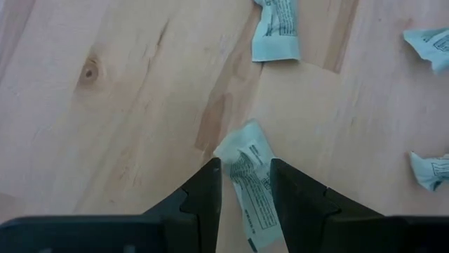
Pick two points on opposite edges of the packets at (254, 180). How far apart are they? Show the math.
Actual size ≈ 5.9 cm
Edge pixels: (234, 131), (277, 238)
Size in pixels = √((277 − 234)² + (238 − 131)²) = 115 px
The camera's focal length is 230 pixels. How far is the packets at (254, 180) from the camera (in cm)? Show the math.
Distance from the camera = focal length × actual size ÷ size in pixels = 230 × 5.9 ÷ 115 = 11.8 cm
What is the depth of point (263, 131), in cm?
12.2
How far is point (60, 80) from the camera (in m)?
0.111
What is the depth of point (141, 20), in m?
0.117
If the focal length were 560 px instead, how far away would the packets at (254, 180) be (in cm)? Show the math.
Distance from the camera = focal length × actual size ÷ size in pixels = 560 × 5.9 ÷ 115 = 28.7 cm
